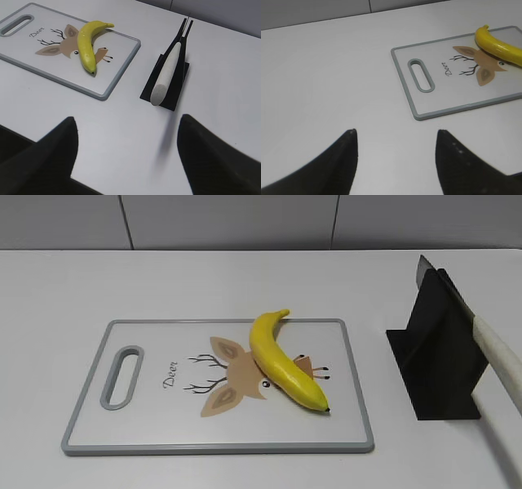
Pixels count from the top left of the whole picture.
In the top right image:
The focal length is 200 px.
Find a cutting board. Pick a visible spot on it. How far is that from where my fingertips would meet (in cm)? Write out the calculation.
Where the fingertips would meet: at (396, 145), depth ≈ 12.0 cm
Cutting board: at (432, 102), depth ≈ 41.1 cm
Ahead = object depth − fingertip depth = 41.1 − 12.0 = 29.1 cm
Right of the fingertips ≈ 8.0 cm
Down from the fingertips ≈ -1.0 cm
Total distance = √(ahead² + right² + down²) = √(29.1² + 8.0² + (-1.0)²) = 30.2 cm
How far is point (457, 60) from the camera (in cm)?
48.7
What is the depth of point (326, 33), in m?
0.597
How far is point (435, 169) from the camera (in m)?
0.333
